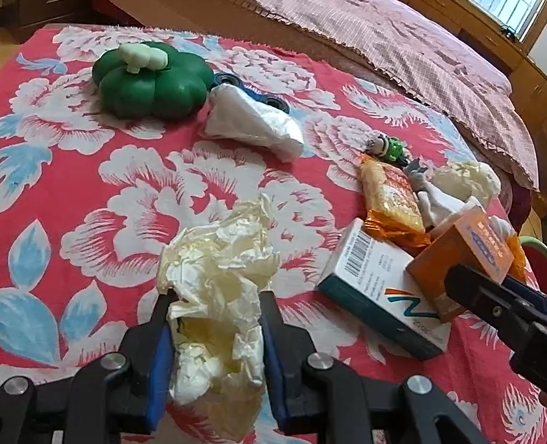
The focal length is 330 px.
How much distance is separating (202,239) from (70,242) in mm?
83

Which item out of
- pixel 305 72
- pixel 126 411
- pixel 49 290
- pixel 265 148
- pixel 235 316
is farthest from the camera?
pixel 305 72

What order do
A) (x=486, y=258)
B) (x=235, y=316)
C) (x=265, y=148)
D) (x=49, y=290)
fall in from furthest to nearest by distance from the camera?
(x=265, y=148) → (x=486, y=258) → (x=49, y=290) → (x=235, y=316)

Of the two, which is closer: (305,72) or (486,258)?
(486,258)

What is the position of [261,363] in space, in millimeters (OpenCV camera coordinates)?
(-2, 41, 90)

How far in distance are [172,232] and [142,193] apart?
3.1cm

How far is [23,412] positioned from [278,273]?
145mm

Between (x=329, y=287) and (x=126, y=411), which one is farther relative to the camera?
(x=329, y=287)

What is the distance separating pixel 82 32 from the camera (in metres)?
0.265

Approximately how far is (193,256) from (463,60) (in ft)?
5.349

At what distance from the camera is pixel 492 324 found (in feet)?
0.424

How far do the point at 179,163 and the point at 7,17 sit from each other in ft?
5.818

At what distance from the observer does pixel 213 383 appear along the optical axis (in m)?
0.092

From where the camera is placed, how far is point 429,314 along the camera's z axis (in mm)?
175

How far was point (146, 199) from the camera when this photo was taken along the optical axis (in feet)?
0.580

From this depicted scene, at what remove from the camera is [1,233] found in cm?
12.9

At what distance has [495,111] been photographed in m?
0.718

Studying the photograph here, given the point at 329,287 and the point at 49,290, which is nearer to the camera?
the point at 49,290

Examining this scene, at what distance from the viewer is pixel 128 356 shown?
7.4cm

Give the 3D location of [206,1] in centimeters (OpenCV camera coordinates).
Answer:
(-18.7, -70.9, 87.0)

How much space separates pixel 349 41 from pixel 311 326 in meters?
0.823

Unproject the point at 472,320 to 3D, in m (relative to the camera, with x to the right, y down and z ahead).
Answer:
(0.157, 0.075, 0.214)

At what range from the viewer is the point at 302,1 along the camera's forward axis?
0.823m
